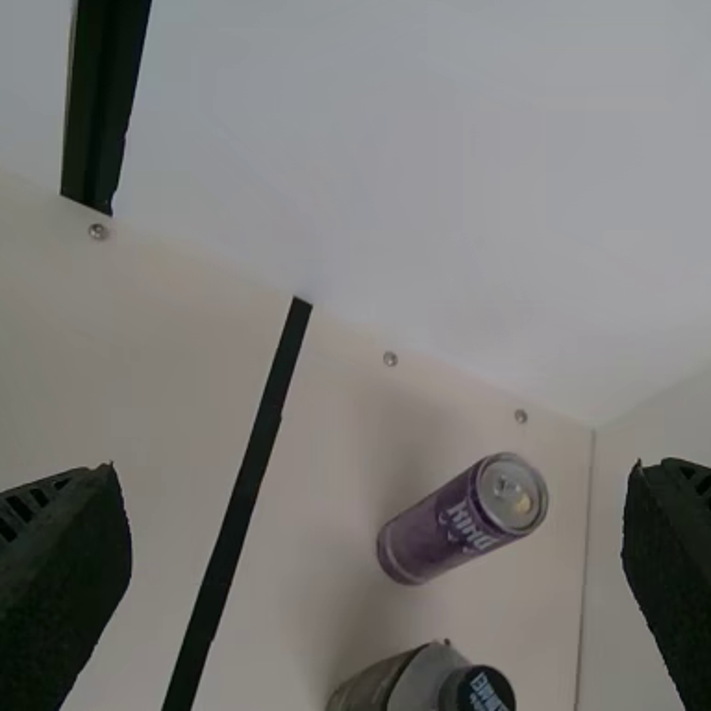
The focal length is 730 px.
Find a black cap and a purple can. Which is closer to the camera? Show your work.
Black cap: pixel (487, 704), depth ≈ 38.5 cm
Purple can: pixel (491, 506), depth ≈ 45.5 cm
Comparison: 38.5 < 45.5
Closer to the camera: black cap
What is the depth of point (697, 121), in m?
0.431
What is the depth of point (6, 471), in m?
0.469
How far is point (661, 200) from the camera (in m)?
0.483
